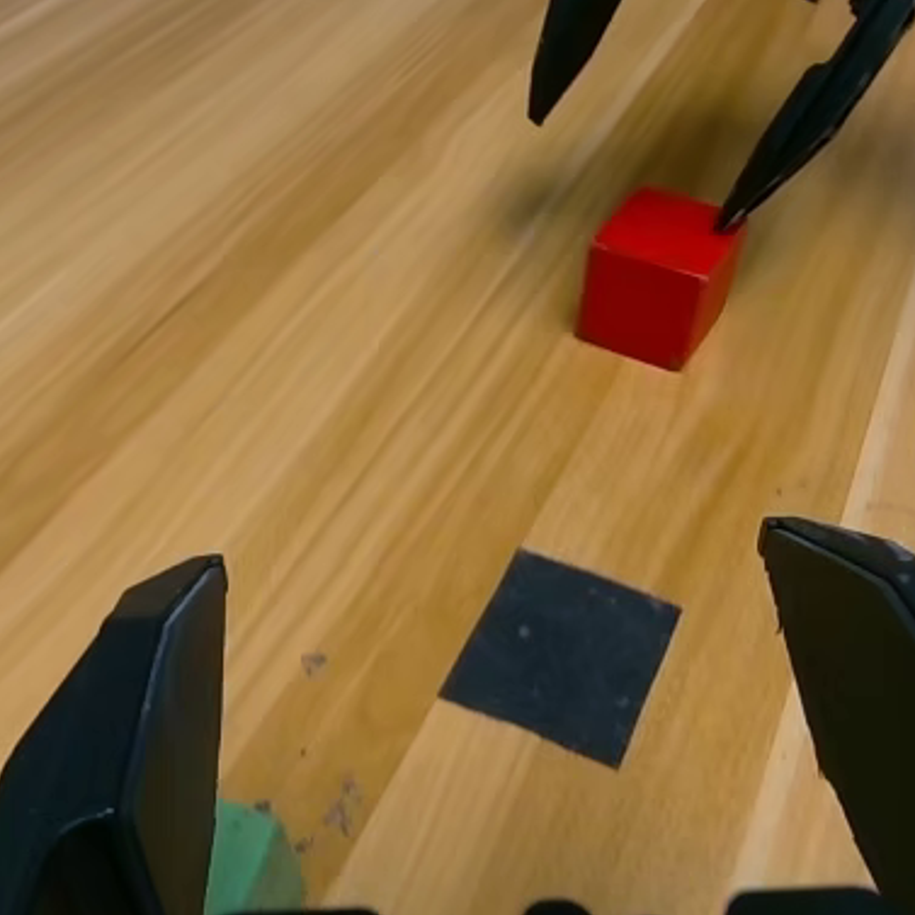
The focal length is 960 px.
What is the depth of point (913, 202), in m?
0.378
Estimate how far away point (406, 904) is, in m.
0.222
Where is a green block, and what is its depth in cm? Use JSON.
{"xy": [258, 877], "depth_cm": 19.3}
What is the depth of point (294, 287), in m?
0.377
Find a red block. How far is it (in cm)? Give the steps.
Position in the image: (661, 270)
Endpoints: (631, 355), (684, 198)
Apparent size = sqrt((684 - 631)**2 + (355 - 198)**2) = 166 px
Physical size ~ 5.5 cm
Distance from the camera = focal length * physical size / apparent size = 960 * 5.5 / 166 = 31.8 cm
